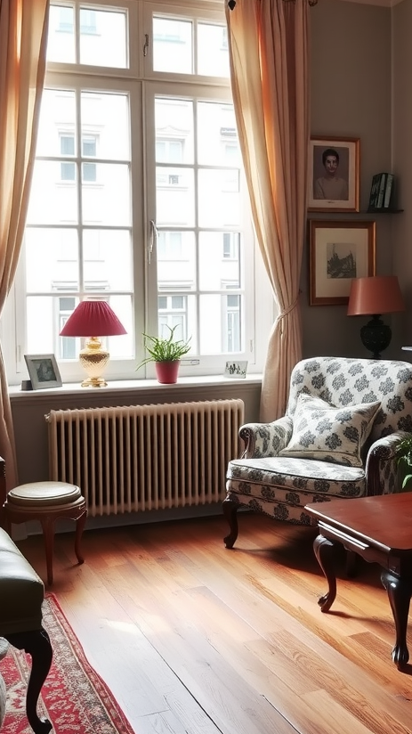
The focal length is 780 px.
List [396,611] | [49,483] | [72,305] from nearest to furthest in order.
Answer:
[396,611] < [49,483] < [72,305]

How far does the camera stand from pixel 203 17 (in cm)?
473

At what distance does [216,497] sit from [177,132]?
224 centimetres

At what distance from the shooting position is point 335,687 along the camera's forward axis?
2688 mm

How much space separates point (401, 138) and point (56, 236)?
2.36 m

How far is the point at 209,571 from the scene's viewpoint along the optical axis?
387 cm

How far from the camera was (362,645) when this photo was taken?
303 cm

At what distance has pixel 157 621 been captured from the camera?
328cm

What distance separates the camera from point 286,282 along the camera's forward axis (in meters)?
4.83

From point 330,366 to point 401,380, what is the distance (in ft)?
1.71

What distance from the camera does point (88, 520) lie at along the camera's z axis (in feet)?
15.1

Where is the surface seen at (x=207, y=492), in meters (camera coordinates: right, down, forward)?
(0.01, 0.75, 4.75)

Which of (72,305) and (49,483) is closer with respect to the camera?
(49,483)

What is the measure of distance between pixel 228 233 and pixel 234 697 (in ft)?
10.0

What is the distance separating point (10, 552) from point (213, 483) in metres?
2.22

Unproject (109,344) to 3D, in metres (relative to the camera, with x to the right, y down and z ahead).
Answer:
(-0.58, -0.14, 4.74)

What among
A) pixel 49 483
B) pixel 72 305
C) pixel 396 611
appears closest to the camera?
pixel 396 611

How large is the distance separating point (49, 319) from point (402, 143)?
2.57 metres

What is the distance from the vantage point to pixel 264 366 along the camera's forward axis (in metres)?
4.87

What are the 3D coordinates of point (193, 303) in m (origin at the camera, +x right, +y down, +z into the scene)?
(-0.08, -0.40, 4.91)

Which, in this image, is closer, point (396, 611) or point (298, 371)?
point (396, 611)

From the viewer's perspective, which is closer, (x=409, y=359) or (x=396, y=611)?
(x=396, y=611)

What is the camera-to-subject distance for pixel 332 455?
4029 mm
